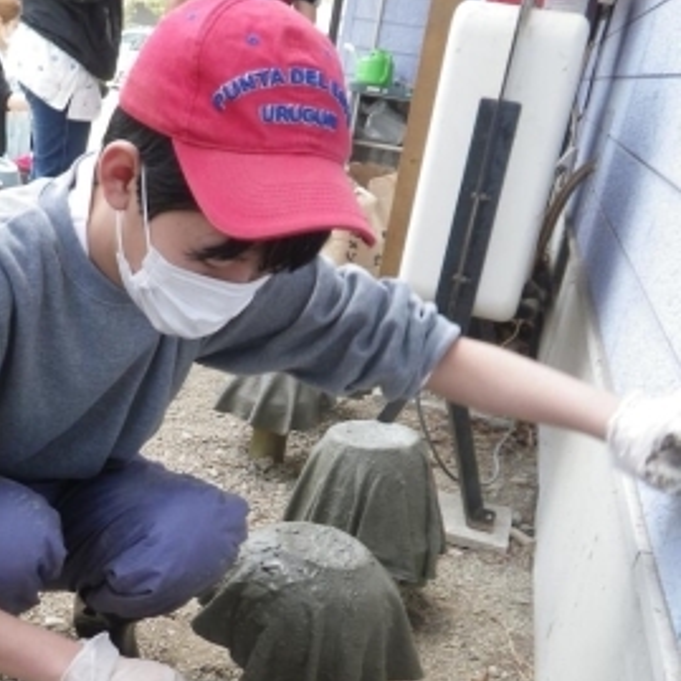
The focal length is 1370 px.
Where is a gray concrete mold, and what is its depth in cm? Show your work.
Location: (312, 624)
Edges: (236, 563), (416, 679)
Apparent span = sqrt((416 - 236)^2 + (679 - 563)^2) = 214 px
True span: about 27.4 cm
Distance from the camera = focal length * true span / apparent span = 1370 * 27.4 / 214 = 175.4 cm
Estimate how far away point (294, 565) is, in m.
1.758
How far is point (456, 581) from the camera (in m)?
2.384
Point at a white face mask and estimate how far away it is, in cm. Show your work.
Location: (181, 292)
Edges: (117, 256), (231, 317)
Apparent span = sqrt((231 - 117)^2 + (317 - 256)^2) = 129 px
True span: about 13.5 cm
Distance from the camera = focal length * true span / apparent span = 1370 * 13.5 / 129 = 143.4 cm
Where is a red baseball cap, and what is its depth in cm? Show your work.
Location: (251, 115)
Edges: (181, 6), (365, 241)
Apparent span = sqrt((365 - 181)^2 + (241 - 6)^2) = 298 px
True span: about 27.6 cm
Distance from the camera = focal length * true span / apparent span = 1370 * 27.6 / 298 = 126.9 cm
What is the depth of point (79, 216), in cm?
146.9
